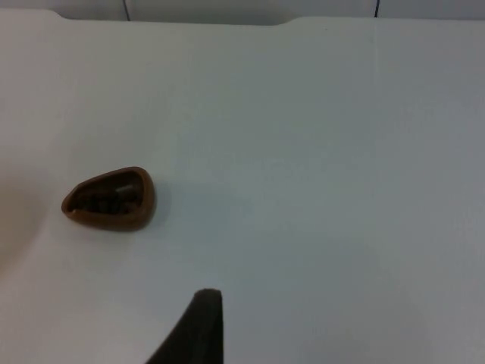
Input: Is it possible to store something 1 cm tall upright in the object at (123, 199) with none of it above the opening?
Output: yep
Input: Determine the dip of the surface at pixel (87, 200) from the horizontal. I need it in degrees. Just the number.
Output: 20
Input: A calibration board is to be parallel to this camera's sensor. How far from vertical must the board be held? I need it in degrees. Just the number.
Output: 49
